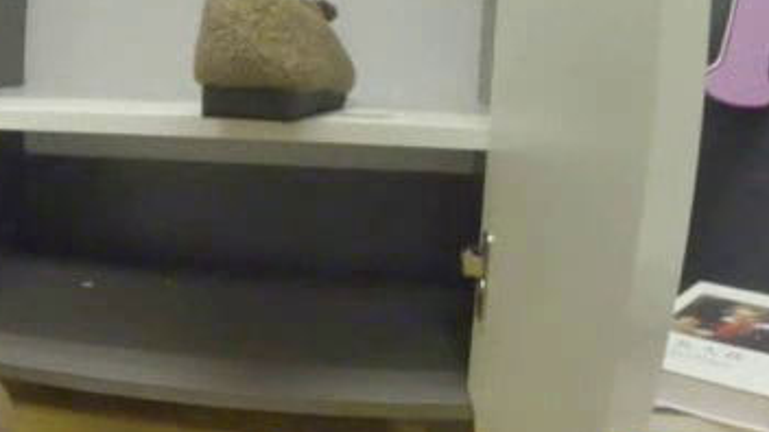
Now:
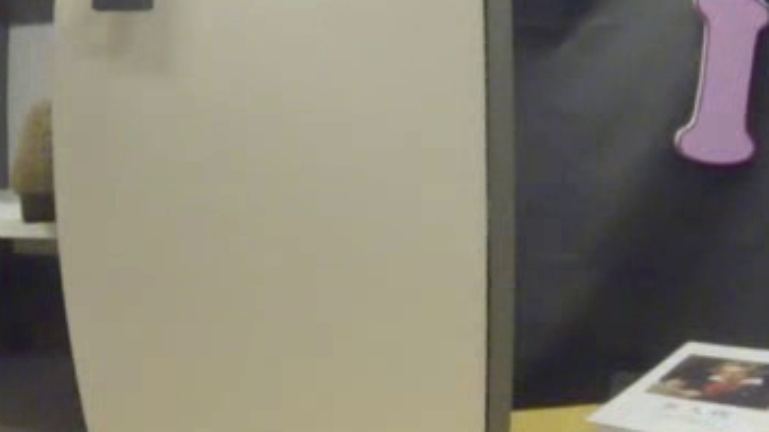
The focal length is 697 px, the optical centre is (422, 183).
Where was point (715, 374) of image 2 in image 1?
[728, 315]
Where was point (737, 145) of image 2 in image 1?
[760, 89]
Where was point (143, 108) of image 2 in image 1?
moved
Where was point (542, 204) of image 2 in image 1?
hidden
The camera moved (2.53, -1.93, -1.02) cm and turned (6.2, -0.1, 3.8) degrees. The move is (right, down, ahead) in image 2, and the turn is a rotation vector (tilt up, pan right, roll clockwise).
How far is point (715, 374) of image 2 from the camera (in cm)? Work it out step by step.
In image 1: (728, 315)
Lens distortion: too large to triangulate
Depth by eye ≈ 69.2 cm
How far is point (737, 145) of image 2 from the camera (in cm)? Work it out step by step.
In image 1: (760, 89)
Lens distortion: too large to triangulate
Depth by eye ≈ 94.4 cm
